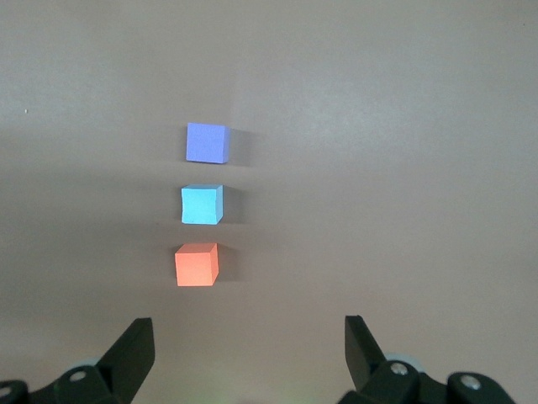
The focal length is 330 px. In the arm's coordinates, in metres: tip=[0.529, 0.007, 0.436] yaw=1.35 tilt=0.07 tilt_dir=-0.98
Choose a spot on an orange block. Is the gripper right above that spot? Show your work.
Orange block: at (197, 260)
Spot straight below the gripper: (274, 196)
Error right in the picture ≈ -0.133 m
Error up in the picture ≈ -0.103 m
Picture right, in the arm's axes = (cos(yaw), sin(yaw)) = (cos(1.35), sin(1.35)) = (0.219, 0.976)
Picture up, in the arm's axes = (-sin(yaw), cos(yaw)) = (-0.976, 0.219)
Move = error right * picture right + error up * picture up = -0.133 * (0.219, 0.976) + (-0.103) * (-0.976, 0.219) = (0.071, -0.152) m
Target = tip + move = (0.529, 0.007) + (0.071, -0.152) = (0.600, -0.145) m
Distance to move = sqrt(0.071^2 + (-0.152)^2) = 0.168 m
Lined up (within 0.02 m)? 0.168 >= 0.02, so no
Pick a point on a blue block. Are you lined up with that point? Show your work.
Blue block: at (203, 199)
Spot straight below the gripper: (274, 196)
Error right in the picture ≈ -0.116 m
Error up in the picture ≈ 0.004 m
Picture right, in the arm's axes = (cos(yaw), sin(yaw)) = (cos(1.35), sin(1.35)) = (0.219, 0.976)
Picture up, in the arm's axes = (-sin(yaw), cos(yaw)) = (-0.976, 0.219)
Move = error right * picture right + error up * picture up = -0.116 * (0.219, 0.976) + 0.004 * (-0.976, 0.219) = (-0.029, -0.112) m
Target = tip + move = (0.529, 0.007) + (-0.029, -0.112) = (0.500, -0.105) m
Distance to move = sqrt((-0.029)^2 + (-0.112)^2) = 0.116 m
Lined up (within 0.02 m)? 0.116 >= 0.02, so no
